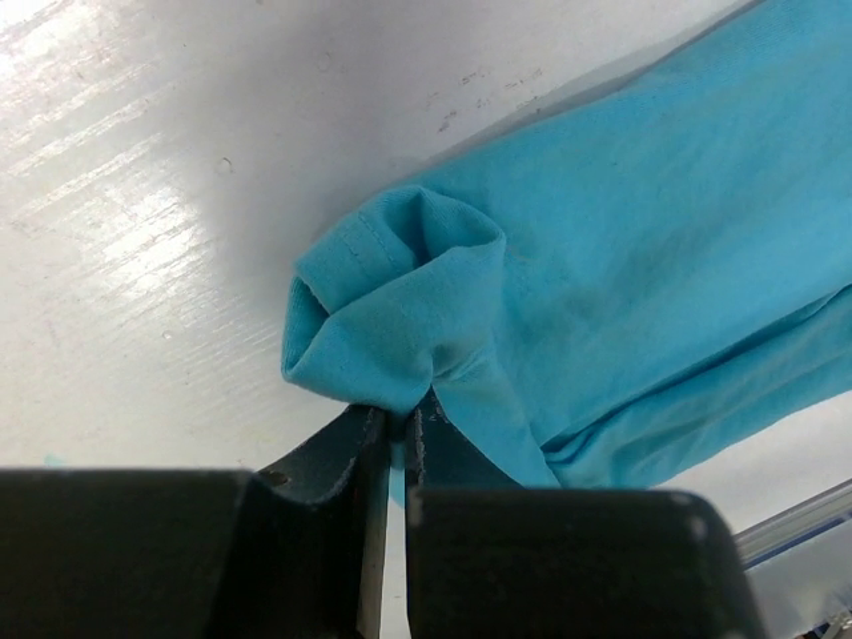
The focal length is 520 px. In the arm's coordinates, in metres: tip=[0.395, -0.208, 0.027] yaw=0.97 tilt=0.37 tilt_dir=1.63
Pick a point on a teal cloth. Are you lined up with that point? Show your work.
Teal cloth: at (400, 320)
Spot straight below the gripper: (391, 352)
Offset right in the image ≈ -0.002 m
Offset up in the image ≈ 0.030 m
Image right, in the arm's axes = (cos(yaw), sin(yaw)) = (cos(0.97), sin(0.97)) = (0.565, 0.825)
Image up, in the arm's axes = (-sin(yaw), cos(yaw)) = (-0.825, 0.565)
Move = offset right * image right + offset up * image up = -0.002 * (0.565, 0.825) + 0.030 * (-0.825, 0.565) = (-0.026, 0.015) m
Goal = tip + move = (0.395, -0.208) + (-0.026, 0.015) = (0.369, -0.193) m
Length of the move = sqrt((-0.026)^2 + 0.015^2) = 0.030 m
Lined up (within 0.02 m)? 0.030 >= 0.02, so no
